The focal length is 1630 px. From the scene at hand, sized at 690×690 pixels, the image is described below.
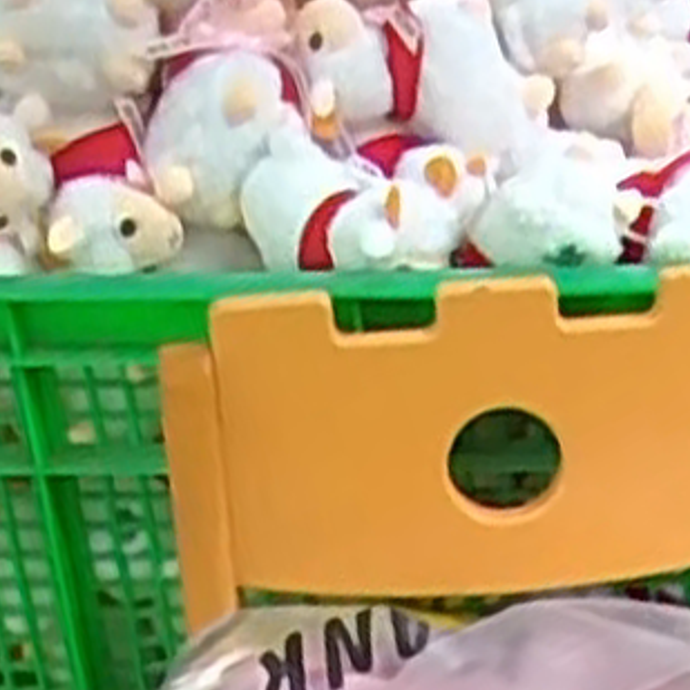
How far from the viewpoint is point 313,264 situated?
0.747 meters

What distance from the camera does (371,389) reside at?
2.232ft

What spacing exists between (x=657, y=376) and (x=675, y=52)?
274 mm

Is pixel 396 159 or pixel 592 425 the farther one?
pixel 396 159

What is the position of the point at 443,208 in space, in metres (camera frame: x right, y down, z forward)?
(0.044, -0.061, 0.735)

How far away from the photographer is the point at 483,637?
0.657 meters

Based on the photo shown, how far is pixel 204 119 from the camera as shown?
77.3 cm

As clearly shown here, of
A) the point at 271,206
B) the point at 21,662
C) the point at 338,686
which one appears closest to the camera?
the point at 338,686

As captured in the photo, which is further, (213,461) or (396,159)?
(396,159)

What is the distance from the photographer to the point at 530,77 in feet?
2.702

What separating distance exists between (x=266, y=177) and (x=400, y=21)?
106 millimetres

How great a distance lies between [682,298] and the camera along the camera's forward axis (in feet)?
2.200

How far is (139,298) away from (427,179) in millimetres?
138

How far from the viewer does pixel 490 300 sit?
67.1 cm

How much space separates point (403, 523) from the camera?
27.42 inches

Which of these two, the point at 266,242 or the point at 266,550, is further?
the point at 266,242

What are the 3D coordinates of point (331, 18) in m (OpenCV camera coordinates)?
(-0.006, -0.158, 0.807)

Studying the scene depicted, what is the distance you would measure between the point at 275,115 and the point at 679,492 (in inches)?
10.22

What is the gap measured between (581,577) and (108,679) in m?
0.270

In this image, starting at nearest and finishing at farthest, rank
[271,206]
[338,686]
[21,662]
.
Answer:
[338,686]
[271,206]
[21,662]

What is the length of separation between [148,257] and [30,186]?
62mm

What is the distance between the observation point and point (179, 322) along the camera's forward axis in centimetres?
72.4

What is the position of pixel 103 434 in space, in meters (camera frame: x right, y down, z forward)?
(-0.114, 0.043, 0.789)
